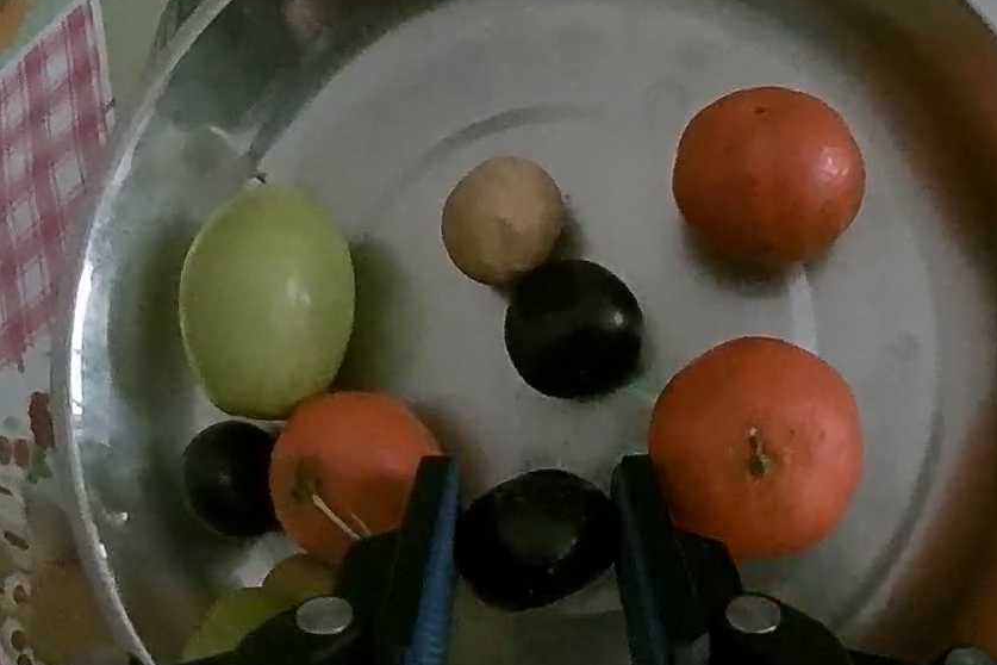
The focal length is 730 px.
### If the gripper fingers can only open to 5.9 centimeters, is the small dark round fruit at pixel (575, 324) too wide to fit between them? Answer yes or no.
no

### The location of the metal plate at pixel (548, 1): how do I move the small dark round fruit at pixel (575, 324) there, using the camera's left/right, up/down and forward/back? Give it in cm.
0.4 centimeters left, then 7.8 centimeters up, then 3.4 centimeters forward

